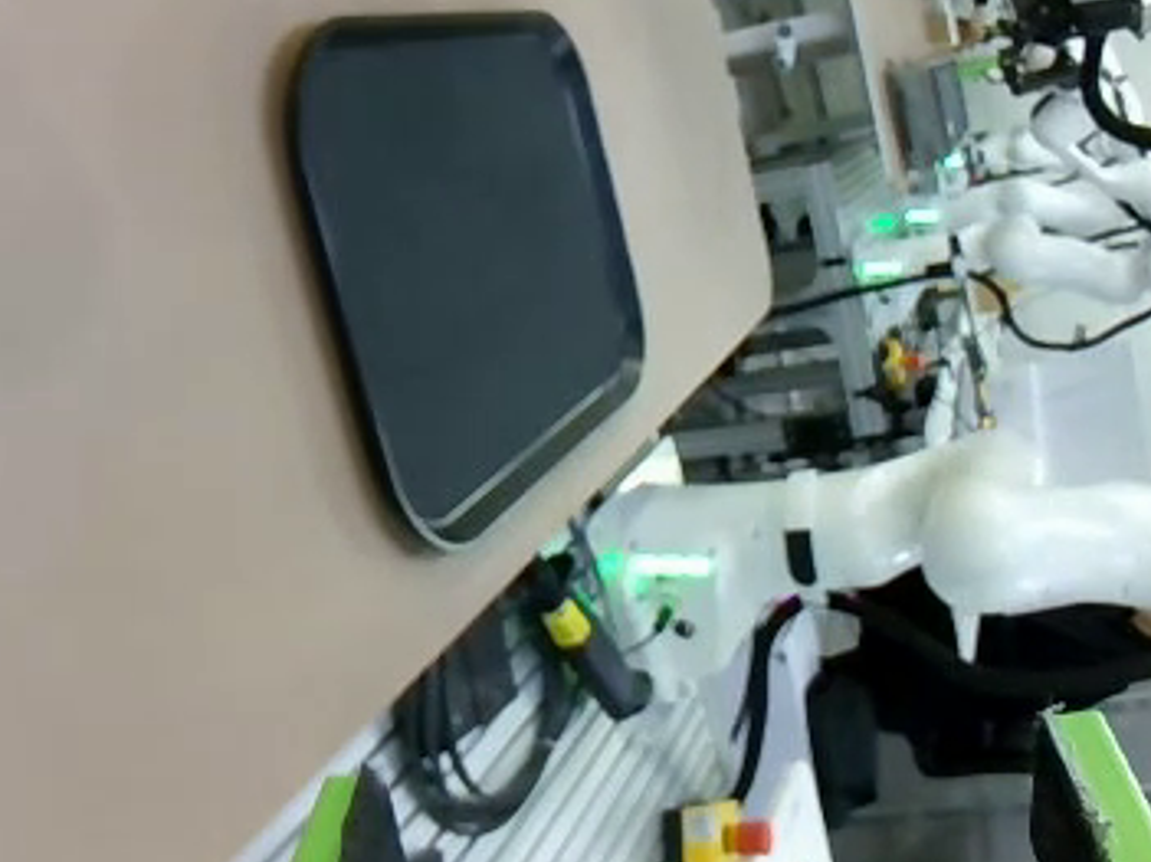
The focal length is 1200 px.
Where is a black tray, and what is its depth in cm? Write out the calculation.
Position in the image: (447, 155)
Opposite edges: (413, 18), (527, 490)
Apparent span = √((527 − 413)² + (490 − 18)²) = 486 px
Real span ≈ 26.2 cm
Distance = focal length × real span ÷ apparent span = 1200 × 26.2 ÷ 486 = 64.7 cm
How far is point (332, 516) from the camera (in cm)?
49.9
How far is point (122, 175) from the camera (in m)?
0.409
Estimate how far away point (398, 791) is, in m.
0.739
